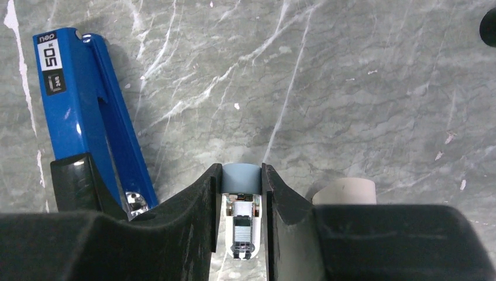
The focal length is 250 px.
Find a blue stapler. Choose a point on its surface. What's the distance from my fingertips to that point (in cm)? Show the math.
Where the fingertips would meet: at (242, 171), depth: about 14.9 cm
Blue stapler: at (88, 120), depth: about 15.5 cm
Ahead = object depth - fingertip depth = 15.5 - 14.9 = 0.6 cm
Right of the fingertips: about -9.6 cm
Down from the fingertips: about -3.0 cm
Straight-line distance = sqrt(ahead^2 + right^2 + down^2) = sqrt(0.6^2 + (-9.6)^2 + (-3.0)^2) = 10.1 cm
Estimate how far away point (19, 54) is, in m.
0.191
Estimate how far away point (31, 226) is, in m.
0.032
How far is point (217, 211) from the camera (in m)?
0.120
